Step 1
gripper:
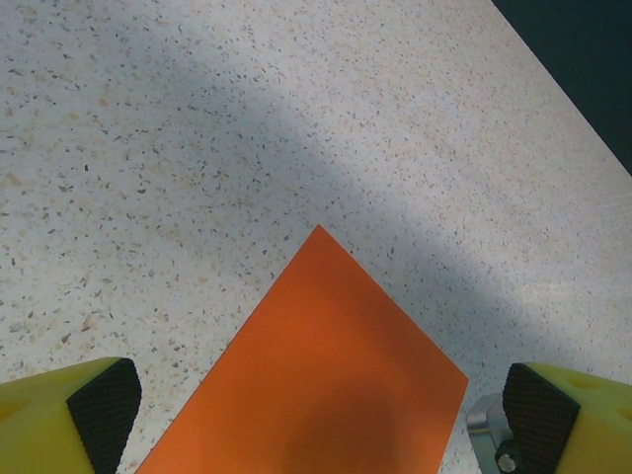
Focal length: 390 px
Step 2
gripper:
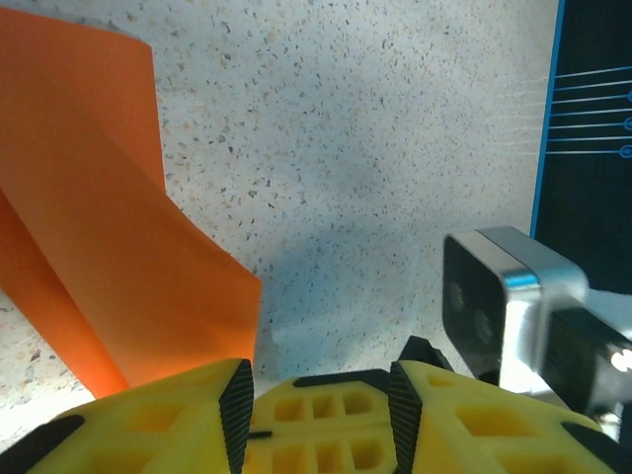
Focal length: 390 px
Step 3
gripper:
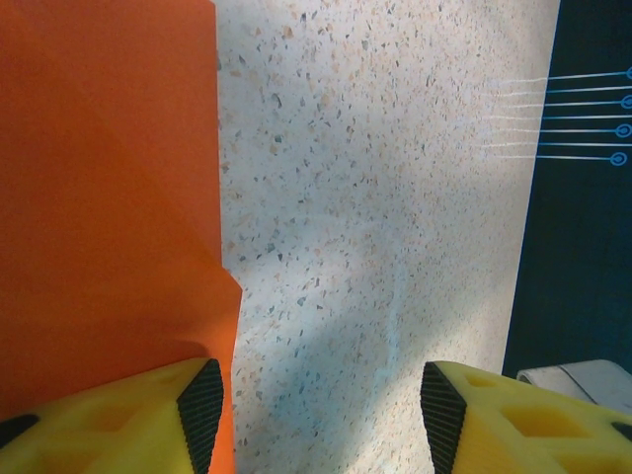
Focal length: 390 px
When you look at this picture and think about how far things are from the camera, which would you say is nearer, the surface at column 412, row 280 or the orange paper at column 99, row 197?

I'd say the orange paper at column 99, row 197.

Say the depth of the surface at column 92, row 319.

Approximately 74 mm.

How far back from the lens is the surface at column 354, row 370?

Roughly 172 mm from the viewpoint.

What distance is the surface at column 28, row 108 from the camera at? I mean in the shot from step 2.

Depth: 101 mm.

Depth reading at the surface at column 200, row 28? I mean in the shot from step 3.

The depth is 85 mm.

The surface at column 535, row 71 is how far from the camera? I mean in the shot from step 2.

Roughly 461 mm.

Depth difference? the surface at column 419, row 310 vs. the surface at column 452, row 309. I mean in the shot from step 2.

Roughly 155 mm.

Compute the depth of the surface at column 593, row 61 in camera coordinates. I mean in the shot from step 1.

Somewhere near 519 mm.

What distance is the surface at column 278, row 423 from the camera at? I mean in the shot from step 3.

Depth: 132 mm.

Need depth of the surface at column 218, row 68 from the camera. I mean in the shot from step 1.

Close to 254 mm.

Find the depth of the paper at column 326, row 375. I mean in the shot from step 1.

Its depth is about 250 mm.

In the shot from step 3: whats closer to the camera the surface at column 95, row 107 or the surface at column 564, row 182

It's the surface at column 95, row 107.

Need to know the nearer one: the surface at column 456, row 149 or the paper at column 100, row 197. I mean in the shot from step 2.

The paper at column 100, row 197 is nearer the lens.

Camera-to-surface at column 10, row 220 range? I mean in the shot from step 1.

I'd say 177 mm.

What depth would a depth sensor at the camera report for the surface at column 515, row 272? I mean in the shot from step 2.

Around 108 mm.

